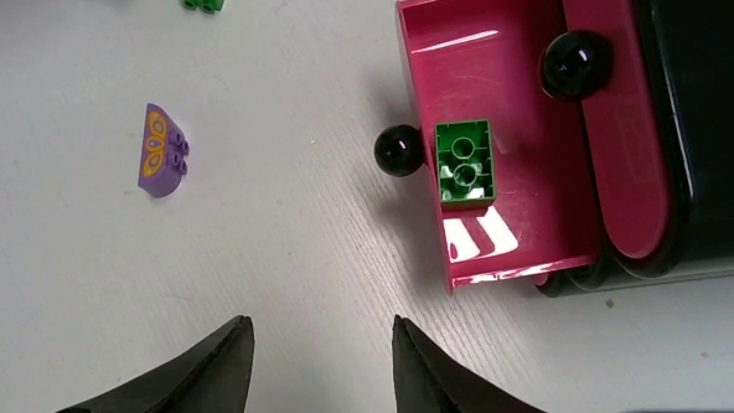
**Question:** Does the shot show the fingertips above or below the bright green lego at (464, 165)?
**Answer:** Below.

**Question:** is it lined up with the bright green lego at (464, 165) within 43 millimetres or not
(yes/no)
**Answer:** No.

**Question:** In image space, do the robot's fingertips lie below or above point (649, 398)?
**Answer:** Above.

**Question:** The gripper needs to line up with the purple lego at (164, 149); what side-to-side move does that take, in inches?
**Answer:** Left by 4.9 inches.

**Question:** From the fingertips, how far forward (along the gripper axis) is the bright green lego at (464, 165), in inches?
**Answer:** 5.6 inches.

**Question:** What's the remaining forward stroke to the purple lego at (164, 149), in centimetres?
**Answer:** 21.1 centimetres.

